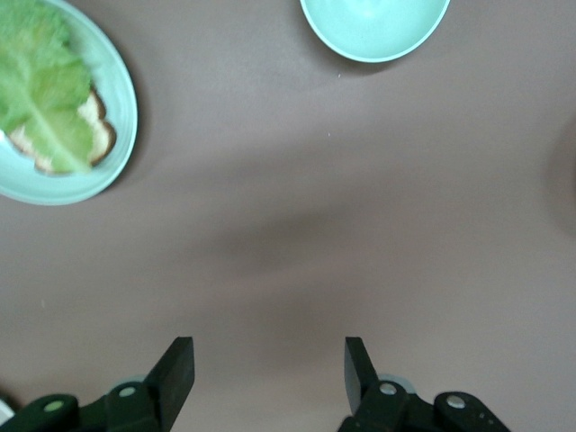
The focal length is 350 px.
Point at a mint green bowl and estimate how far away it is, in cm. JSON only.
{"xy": [364, 31], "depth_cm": 33.7}
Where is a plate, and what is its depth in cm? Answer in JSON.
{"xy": [22, 184], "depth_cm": 36.8}
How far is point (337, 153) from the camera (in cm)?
38.9
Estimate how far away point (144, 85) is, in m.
0.359
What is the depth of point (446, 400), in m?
0.102
